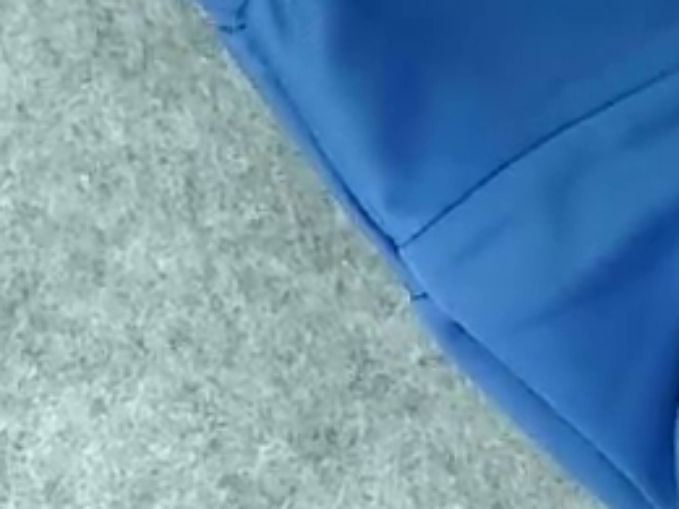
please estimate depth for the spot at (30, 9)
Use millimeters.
The spot at (30, 9) sits about 220mm away.
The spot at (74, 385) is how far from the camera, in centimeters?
Depth: 23.0cm.
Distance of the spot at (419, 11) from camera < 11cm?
No.
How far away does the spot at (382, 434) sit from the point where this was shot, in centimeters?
I'd say 22.6cm.
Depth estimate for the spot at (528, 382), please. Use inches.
The camera is 8.3in from the spot at (528, 382).
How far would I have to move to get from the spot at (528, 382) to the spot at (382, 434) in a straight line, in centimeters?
~3.2cm
